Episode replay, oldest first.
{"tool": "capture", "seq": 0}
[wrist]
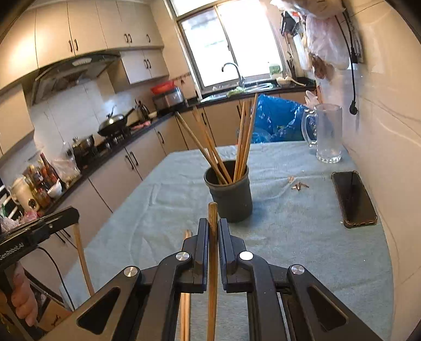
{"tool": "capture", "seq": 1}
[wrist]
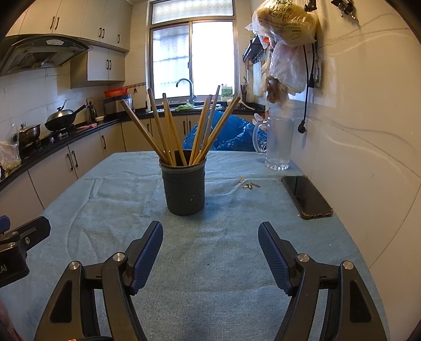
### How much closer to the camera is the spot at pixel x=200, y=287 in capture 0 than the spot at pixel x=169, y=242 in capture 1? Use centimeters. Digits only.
17.8

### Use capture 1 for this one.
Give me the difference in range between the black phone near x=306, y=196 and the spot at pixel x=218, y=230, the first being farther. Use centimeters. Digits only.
6.7

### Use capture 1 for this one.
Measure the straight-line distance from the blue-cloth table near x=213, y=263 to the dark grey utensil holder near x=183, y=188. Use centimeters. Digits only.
12.9

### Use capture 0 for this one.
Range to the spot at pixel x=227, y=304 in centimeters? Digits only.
18.4

